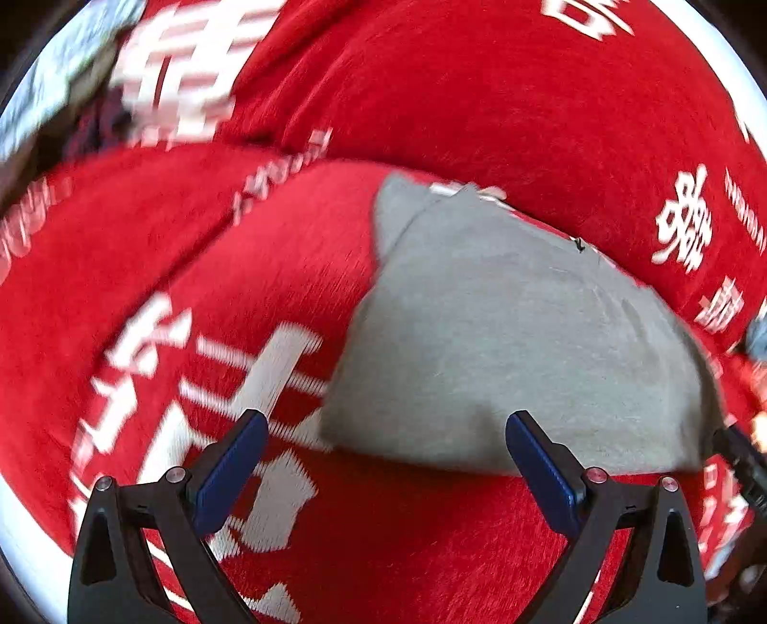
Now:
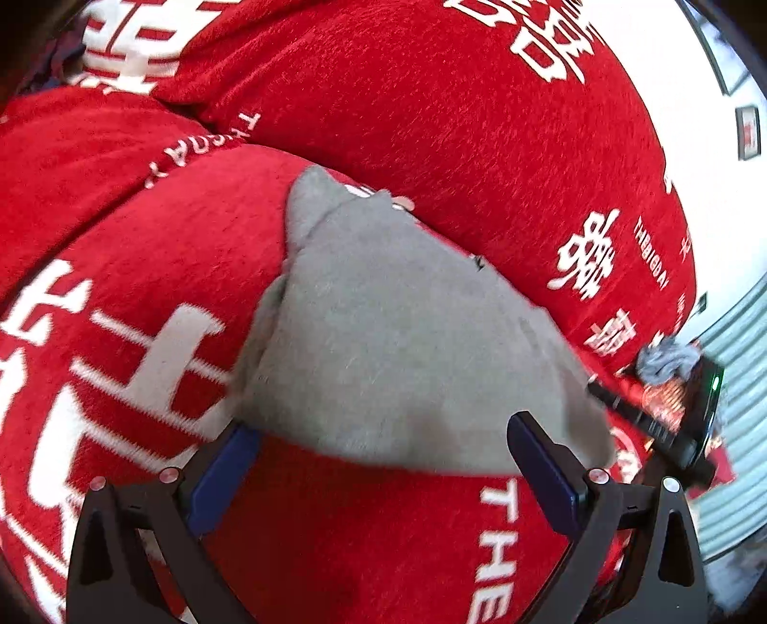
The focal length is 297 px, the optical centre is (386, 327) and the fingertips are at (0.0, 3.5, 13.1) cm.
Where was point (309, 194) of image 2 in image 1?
[393, 202]
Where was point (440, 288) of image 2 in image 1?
[532, 279]
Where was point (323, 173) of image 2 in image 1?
[405, 178]
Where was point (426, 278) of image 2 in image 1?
[517, 270]
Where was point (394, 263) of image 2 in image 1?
[483, 259]
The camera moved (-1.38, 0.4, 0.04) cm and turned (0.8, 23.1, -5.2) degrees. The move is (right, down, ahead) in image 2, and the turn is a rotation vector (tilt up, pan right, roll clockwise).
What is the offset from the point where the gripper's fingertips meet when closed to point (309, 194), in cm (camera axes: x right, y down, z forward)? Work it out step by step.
Same point in image 1: (393, 202)
Lens distortion: too large to triangulate
Depth: about 21.0 cm
Right of the camera: about -6.0 cm
Down from the camera: about -10.4 cm
Offset = (right, down, depth) - fingertips = (-6.0, -10.4, 21.0) - (0.0, 3.5, 13.1) = (-6.0, -13.9, 7.9) cm
Between the fingers? no
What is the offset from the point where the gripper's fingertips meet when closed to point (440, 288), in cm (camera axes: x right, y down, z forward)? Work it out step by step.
Same point in image 1: (532, 279)
Lens distortion: too large to triangulate
Depth: about 22.1 cm
Right of the camera = (x - centre x) * depth / focal length = (440 - 386) * 22.1 / 297 = 4.0 cm
Down from the camera = (y - centre y) * depth / focal length = (288 - 327) * 22.1 / 297 = -2.9 cm
Offset = (right, down, depth) - fingertips = (4.0, -2.9, 22.1) - (0.0, 3.5, 13.1) = (4.0, -6.4, 9.0) cm
Between the fingers? no
